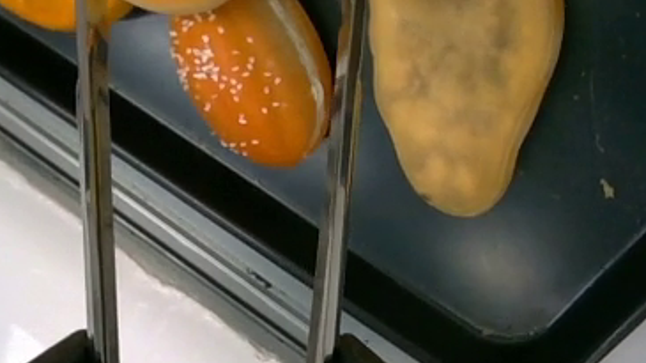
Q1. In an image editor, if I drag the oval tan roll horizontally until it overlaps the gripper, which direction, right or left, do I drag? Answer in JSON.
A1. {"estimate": "left"}

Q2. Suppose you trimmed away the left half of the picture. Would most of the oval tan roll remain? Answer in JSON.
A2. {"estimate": "yes"}

